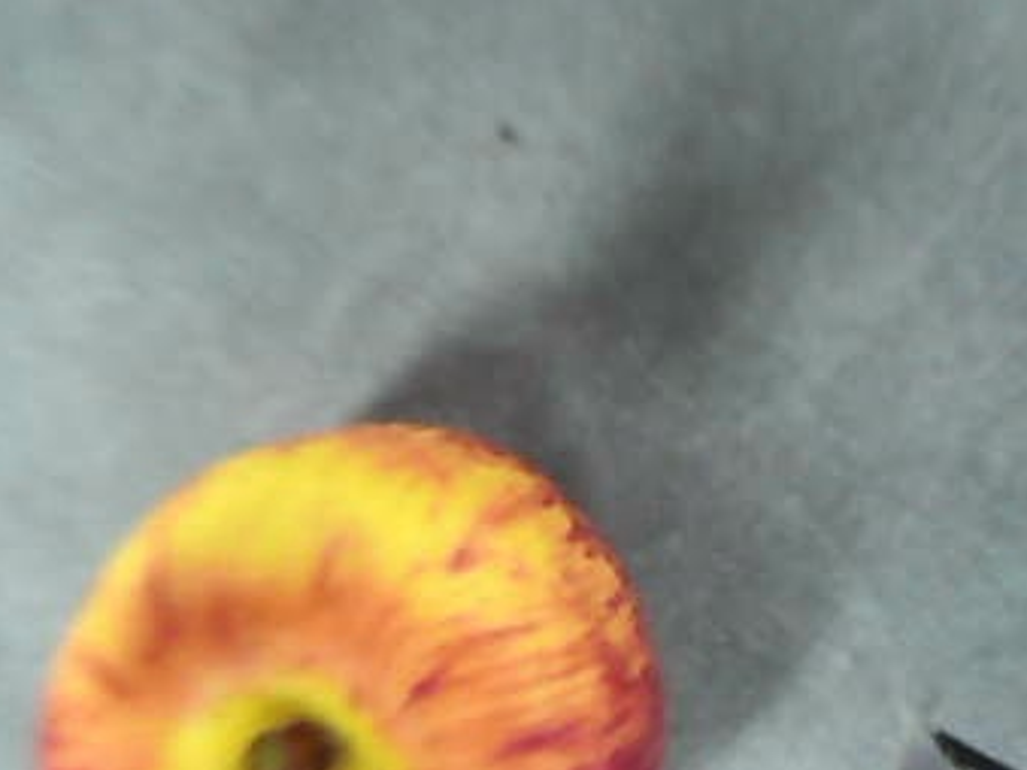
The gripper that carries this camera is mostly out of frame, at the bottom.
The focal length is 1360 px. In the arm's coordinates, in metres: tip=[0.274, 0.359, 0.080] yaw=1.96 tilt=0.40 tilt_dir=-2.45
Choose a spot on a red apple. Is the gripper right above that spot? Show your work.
Red apple: pixel (349, 747)
Going straight down, the gripper lands at: (448, 752)
Gap right in the picture ~ -0.011 m
Gap up in the picture ~ 0.000 m
Picture right, in the arm's axes = (cos(yaw), sin(yaw)) = (cos(1.96), sin(1.96)) = (-0.379, 0.925)
Picture up, in the arm's axes = (-sin(yaw), cos(yaw)) = (-0.925, -0.379)
Move = gap right * picture right + gap up * picture up = -0.011 * (-0.379, 0.925) + 0.000 * (-0.925, -0.379) = (0.004, -0.010) m
New position = tip + move = (0.274, 0.359) + (0.004, -0.010) = (0.278, 0.349) m
Distance to move = sqrt(0.004**2 + (-0.010)**2) = 0.011 m
Lined up (within 0.02 m)? 0.011 < 0.02, so yes
